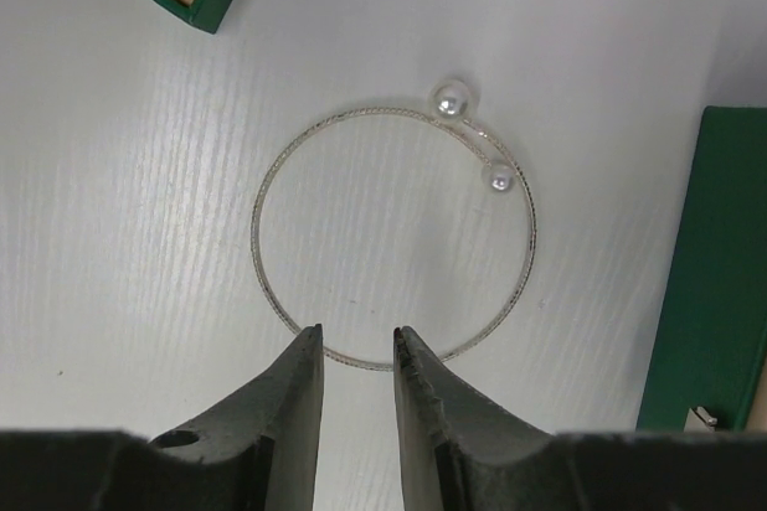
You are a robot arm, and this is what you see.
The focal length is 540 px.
closer_to_gripper the green case at <761, 144> or the pearl bead at <451, 97> ... the pearl bead
